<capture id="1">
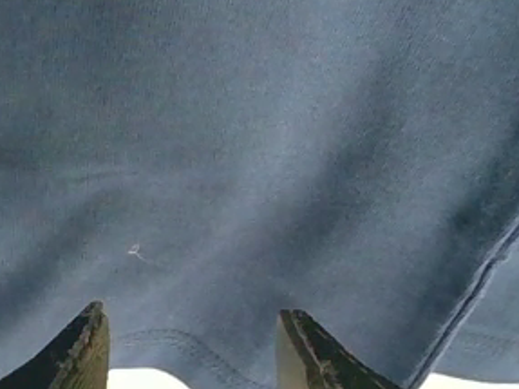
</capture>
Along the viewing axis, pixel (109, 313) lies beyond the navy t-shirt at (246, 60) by 5.3 cm.
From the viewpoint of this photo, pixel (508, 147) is 14.0 cm away.
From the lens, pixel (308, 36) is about 13.3 cm away.
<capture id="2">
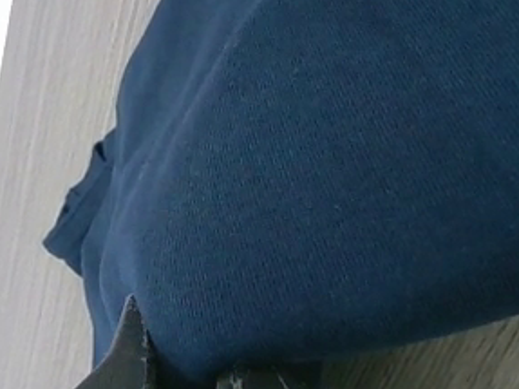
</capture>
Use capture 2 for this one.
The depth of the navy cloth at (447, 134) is 11.4 cm.
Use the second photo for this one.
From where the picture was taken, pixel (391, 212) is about 11.2 cm away.
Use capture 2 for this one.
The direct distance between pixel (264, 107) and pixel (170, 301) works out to 3.9 cm.
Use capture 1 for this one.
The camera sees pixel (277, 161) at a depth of 15.7 cm.
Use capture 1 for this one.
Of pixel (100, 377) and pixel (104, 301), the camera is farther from pixel (104, 301).
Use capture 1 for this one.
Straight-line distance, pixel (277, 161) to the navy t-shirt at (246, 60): 3.0 cm.
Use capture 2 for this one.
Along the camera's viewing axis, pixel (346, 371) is 22.9 cm out.
